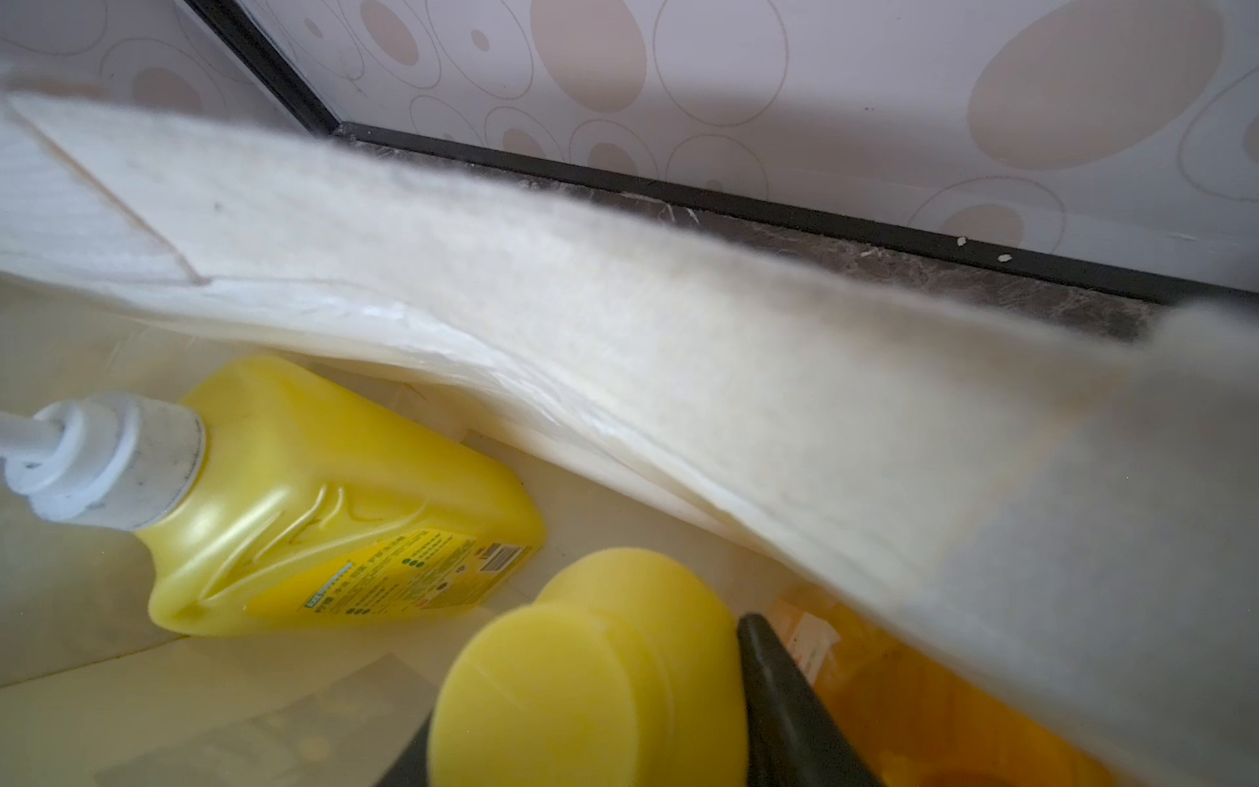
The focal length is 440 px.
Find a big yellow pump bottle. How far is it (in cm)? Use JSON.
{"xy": [308, 512], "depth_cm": 14.9}
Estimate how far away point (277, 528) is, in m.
0.146
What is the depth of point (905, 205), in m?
0.366
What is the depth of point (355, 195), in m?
0.051
